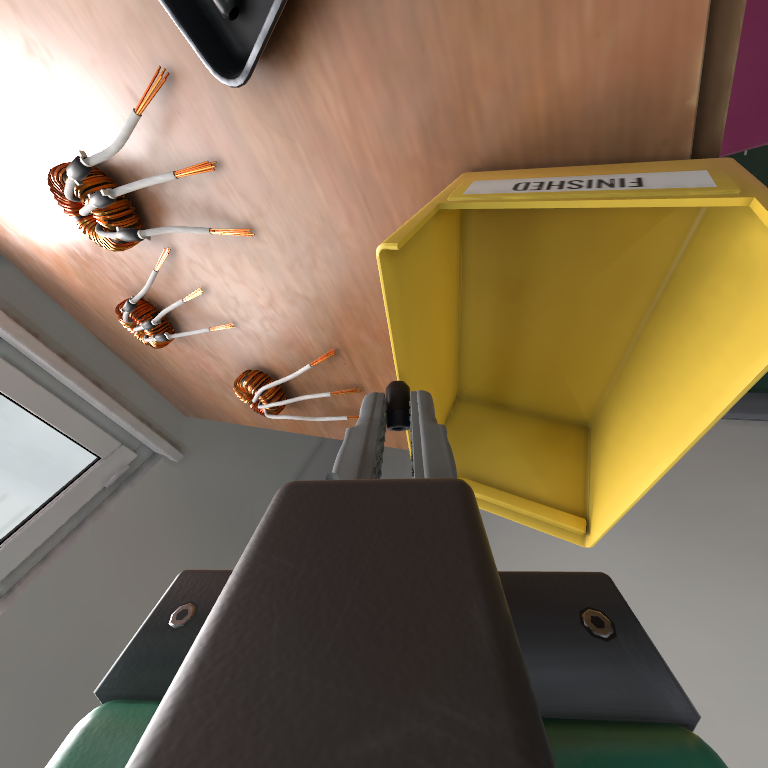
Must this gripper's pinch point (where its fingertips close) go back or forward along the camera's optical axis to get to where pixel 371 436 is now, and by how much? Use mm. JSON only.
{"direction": "back", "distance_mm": 44}

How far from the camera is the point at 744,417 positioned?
35.08 inches

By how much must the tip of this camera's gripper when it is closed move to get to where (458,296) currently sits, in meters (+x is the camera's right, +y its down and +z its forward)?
(0.058, -0.089, 0.107)

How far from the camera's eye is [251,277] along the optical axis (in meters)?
0.392

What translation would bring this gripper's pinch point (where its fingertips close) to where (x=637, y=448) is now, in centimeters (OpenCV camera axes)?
(15.0, 2.9, 2.6)

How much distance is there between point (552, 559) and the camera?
0.837 metres

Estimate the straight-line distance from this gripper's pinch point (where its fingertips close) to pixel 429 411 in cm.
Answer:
3.0

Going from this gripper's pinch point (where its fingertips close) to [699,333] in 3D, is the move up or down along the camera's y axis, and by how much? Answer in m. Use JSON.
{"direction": "up", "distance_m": 0.036}

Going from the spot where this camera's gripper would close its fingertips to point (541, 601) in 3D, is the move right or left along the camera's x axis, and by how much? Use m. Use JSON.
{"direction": "right", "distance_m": 0.018}

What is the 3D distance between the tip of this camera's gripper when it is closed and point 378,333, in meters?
0.207

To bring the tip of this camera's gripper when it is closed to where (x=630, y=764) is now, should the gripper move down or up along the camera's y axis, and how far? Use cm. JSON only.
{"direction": "down", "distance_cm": 3.0}

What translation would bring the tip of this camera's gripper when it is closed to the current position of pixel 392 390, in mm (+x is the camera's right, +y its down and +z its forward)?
(-3, -8, -3)

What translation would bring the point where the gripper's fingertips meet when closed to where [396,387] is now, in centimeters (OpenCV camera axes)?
(-0.1, -1.0, -0.3)

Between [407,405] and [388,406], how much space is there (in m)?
0.010

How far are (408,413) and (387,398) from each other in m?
0.014

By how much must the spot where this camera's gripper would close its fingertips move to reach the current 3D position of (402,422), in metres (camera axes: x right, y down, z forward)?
(0.002, 0.008, -0.009)

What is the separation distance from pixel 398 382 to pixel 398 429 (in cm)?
2.5

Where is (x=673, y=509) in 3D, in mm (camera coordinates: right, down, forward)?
(754, 327, 809)

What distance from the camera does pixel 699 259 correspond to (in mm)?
169

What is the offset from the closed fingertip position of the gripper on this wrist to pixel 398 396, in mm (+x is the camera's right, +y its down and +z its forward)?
(0, -5, -5)
